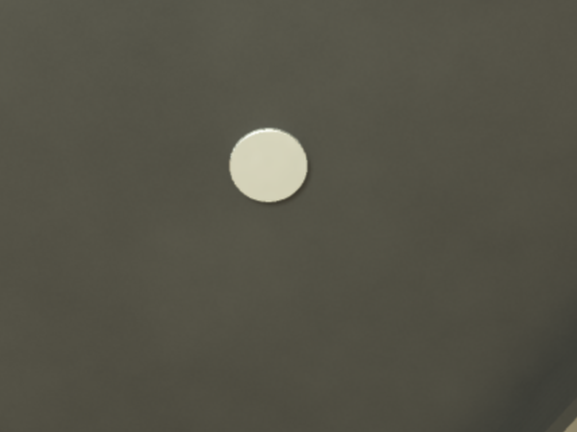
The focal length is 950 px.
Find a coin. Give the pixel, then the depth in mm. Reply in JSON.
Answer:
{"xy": [268, 164], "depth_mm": 246}

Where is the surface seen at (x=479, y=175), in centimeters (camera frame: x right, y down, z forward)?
(5.0, -1.1, 25.2)

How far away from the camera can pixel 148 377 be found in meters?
0.277

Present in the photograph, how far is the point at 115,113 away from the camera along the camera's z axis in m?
0.241

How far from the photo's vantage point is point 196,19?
231mm

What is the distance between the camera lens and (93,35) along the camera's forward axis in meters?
0.232

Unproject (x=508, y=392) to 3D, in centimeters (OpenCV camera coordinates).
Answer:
(6.5, 5.2, 28.2)

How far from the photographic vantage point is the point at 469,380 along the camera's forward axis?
28.0cm

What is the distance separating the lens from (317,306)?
0.268 m

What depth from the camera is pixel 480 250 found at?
0.262 metres

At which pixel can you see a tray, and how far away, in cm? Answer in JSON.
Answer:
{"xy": [84, 249], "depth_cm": 25.8}

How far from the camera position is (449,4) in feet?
0.761

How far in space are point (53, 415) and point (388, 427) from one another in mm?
101
